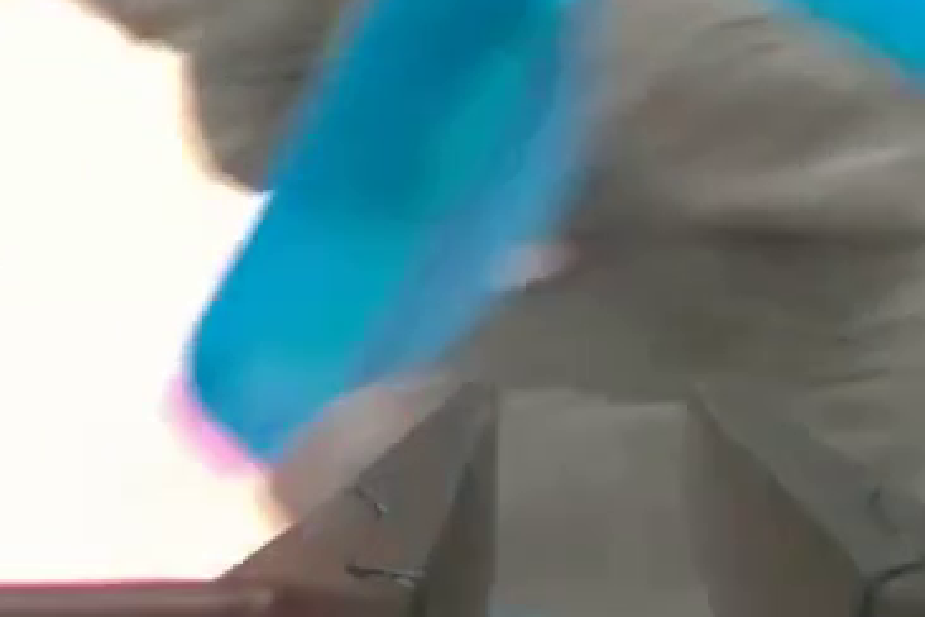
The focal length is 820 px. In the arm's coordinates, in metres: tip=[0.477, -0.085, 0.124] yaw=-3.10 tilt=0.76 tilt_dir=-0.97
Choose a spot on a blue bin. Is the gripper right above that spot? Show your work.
Blue bin: pixel (380, 233)
Going straight down, the gripper lands at: (763, 453)
Offset right in the image ≈ -0.113 m
Offset up in the image ≈ 0.071 m
Image right, in the arm's axes = (cos(yaw), sin(yaw)) = (cos(-3.10), sin(-3.10)) = (-0.999, -0.042)
Image up, in the arm's axes = (-sin(yaw), cos(yaw)) = (0.042, -0.999)
Move = offset right × image right + offset up × image up = -0.113 × (-0.999, -0.042) + 0.071 × (0.042, -0.999) = (0.116, -0.066) m
Target = tip + move = (0.477, -0.085) + (0.116, -0.066) = (0.593, -0.151) m
Distance to move = √(0.116² + (-0.066)²) = 0.133 m
Lined up (within 0.02 m)? 0.133 ≥ 0.02, so no
